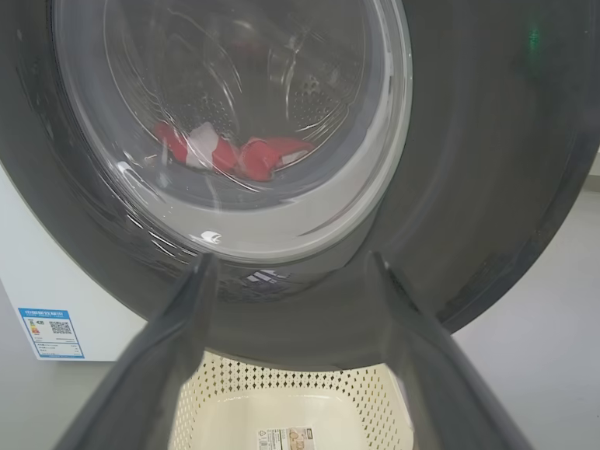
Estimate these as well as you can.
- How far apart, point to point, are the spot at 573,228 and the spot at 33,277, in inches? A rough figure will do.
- 51in.
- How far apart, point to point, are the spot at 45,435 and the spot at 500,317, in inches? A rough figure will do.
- 32in.
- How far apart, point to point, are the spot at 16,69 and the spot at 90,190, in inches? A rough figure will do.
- 5in.
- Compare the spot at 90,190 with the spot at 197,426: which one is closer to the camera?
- The spot at 90,190.
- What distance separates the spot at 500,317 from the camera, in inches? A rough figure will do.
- 31in.
